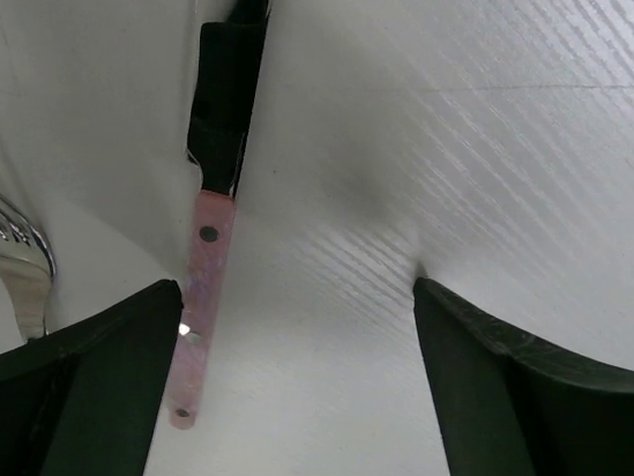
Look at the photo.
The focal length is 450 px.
Question: Which of these two is further from the camera: the spot at pixel x=4, y=212, the spot at pixel x=46, y=314?
Answer: spot at pixel x=46, y=314

Question: What is the Euclidean distance between the spot at pixel x=46, y=314 and the spot at pixel x=374, y=165? In mm, please. Leave out the unit.
Answer: 136

Question: Using depth, how far is the spot at pixel x=36, y=235 from the spot at pixel x=4, y=212? In mm, please. Leave out the unit.
Answer: 12

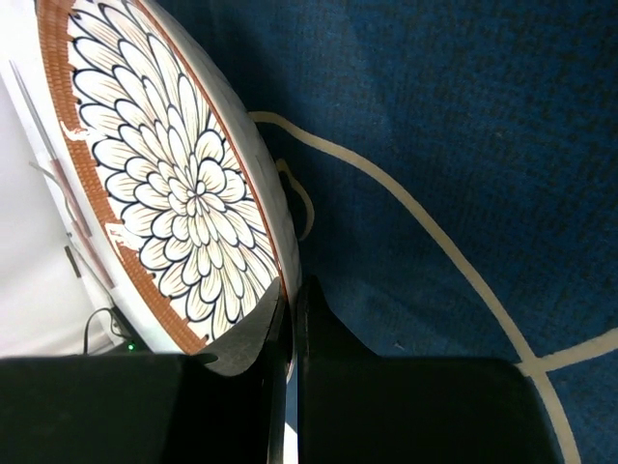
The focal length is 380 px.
Question: Which of these two is further from the camera: the spot at pixel x=317, y=180, the spot at pixel x=74, y=330?
Answer: spot at pixel x=74, y=330

Question: What is the Euclidean distance between the spot at pixel x=425, y=307 and the spot at pixel x=589, y=245? In mm, please. Leave out the unit.
Answer: 54

Question: Using depth, how far is the spot at pixel x=317, y=180 from the spot at pixel x=568, y=66? In mm, please. Leave out the unit.
Answer: 82

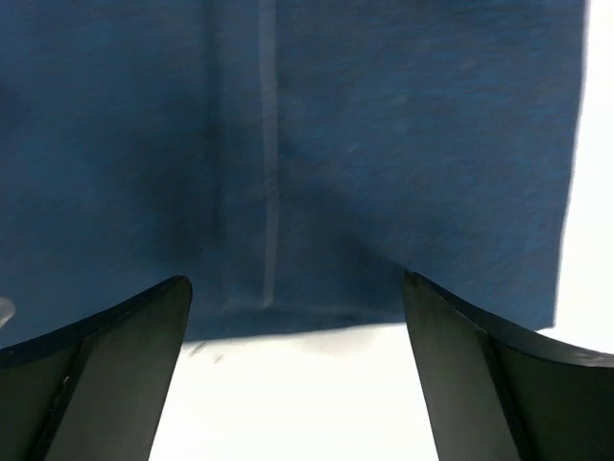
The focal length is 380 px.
Question: Which of these two is further from the camera: the spot at pixel x=369, y=276, the spot at pixel x=184, y=412?
Answer: spot at pixel x=184, y=412

Question: What is the Euclidean distance between the spot at pixel x=288, y=179 and the spot at pixel x=33, y=224? In mm, please. Leave out the unit.
Answer: 113

Question: Using depth, how far is the spot at pixel x=520, y=100 from the spot at pixel x=184, y=412? In mm, please. Leave out the unit.
Answer: 210

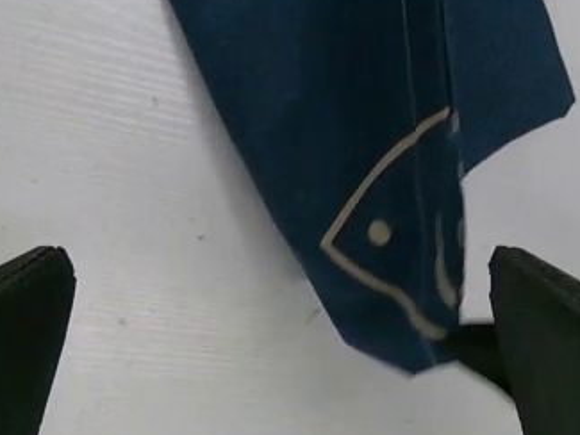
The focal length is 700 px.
Question: Which of these two is further from the camera: the spot at pixel x=0, y=150, the spot at pixel x=423, y=43?
Answer: spot at pixel x=423, y=43

Question: What is the Euclidean distance between the spot at pixel x=543, y=416 and the spot at pixel x=113, y=114? In mm, please. Leave out the unit.
Answer: 246

Question: Using depth, how far is the spot at pixel x=284, y=250 from the spot at pixel x=423, y=43? In mm, please. Leave out the unit.
Answer: 132

